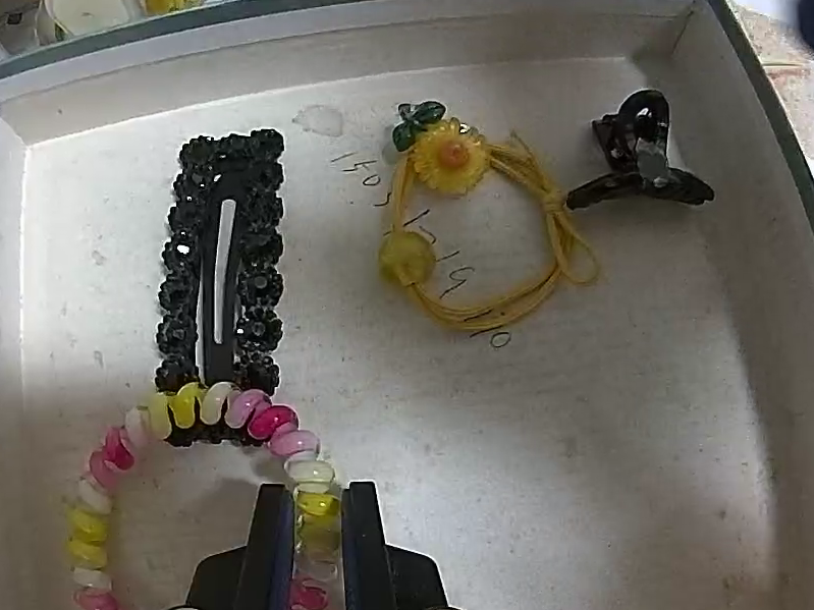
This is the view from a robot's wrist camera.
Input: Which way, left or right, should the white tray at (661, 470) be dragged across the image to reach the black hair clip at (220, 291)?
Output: Left
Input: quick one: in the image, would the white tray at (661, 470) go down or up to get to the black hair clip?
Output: Up
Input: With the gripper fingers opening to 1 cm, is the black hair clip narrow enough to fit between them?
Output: No
